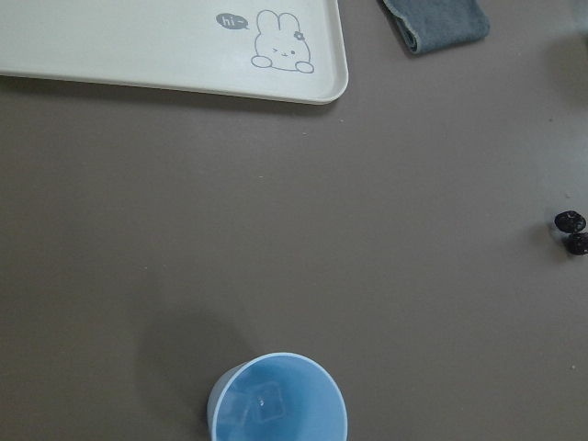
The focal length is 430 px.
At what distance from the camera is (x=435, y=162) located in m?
0.42

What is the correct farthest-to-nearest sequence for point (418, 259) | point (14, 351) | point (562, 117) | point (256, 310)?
1. point (562, 117)
2. point (418, 259)
3. point (256, 310)
4. point (14, 351)

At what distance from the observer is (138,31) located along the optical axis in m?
0.35

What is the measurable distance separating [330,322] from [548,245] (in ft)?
0.87

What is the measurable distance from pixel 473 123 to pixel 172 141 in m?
0.31

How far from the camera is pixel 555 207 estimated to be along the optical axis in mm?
464

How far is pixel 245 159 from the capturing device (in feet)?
1.16

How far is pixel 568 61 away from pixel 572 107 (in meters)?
0.07

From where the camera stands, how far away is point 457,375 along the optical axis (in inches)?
14.48

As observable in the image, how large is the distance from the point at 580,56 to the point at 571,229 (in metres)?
0.27

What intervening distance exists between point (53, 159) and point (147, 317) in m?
0.13

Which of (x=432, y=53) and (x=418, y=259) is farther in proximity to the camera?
(x=432, y=53)

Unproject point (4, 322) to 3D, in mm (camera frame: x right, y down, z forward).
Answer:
(-183, 63, 267)

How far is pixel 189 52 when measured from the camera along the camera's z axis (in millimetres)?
359

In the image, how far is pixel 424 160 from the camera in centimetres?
41.8

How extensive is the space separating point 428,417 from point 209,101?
317mm

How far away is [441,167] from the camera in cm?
42.3

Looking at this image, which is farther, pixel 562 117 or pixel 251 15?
pixel 562 117

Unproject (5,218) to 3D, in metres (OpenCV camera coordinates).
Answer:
(-0.192, -0.003, 0.283)

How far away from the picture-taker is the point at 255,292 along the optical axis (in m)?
0.33

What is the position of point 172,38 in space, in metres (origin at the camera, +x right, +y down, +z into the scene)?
(-0.102, -0.155, 0.357)

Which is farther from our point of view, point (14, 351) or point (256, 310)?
point (256, 310)

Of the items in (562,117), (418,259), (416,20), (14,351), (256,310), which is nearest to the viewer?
(14,351)
